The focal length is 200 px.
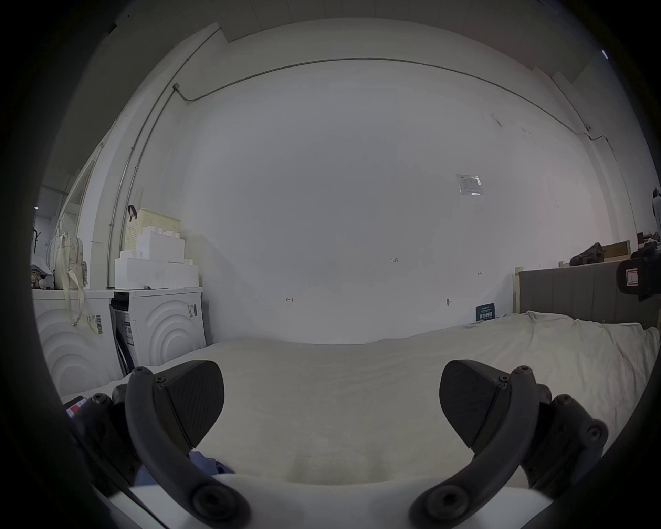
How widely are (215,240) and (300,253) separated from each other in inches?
25.56

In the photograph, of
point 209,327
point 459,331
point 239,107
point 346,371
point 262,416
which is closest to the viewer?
point 262,416

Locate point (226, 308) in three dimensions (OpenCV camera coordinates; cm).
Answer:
(-71.7, 29.3, 119.4)

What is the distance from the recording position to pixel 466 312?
1.05 metres

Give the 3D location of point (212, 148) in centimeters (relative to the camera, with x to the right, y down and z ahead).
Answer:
(-103.7, -102.5, 131.3)

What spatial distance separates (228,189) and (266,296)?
0.84 metres

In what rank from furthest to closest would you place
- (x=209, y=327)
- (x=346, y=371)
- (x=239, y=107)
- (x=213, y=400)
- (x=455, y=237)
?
(x=239, y=107)
(x=209, y=327)
(x=455, y=237)
(x=346, y=371)
(x=213, y=400)

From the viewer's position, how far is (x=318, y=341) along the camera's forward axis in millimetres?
1119

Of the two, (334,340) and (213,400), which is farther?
(334,340)

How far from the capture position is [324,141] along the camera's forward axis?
3.990 ft

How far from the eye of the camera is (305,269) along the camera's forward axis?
1.16 metres

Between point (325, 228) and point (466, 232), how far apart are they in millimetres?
941

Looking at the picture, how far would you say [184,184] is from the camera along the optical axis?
131.6 cm

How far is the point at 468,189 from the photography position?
43.74 inches

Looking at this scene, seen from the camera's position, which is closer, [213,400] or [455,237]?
[213,400]

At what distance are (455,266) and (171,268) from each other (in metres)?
1.74

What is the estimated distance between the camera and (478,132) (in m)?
1.13

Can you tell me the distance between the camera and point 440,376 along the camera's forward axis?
517 mm

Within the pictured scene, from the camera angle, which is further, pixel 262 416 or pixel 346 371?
pixel 346 371

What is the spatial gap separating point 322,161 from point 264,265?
0.79 meters

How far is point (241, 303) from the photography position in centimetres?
118.4

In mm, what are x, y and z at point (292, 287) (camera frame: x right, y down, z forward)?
(-233, 136, 1159)

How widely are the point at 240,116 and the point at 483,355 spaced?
2356 mm
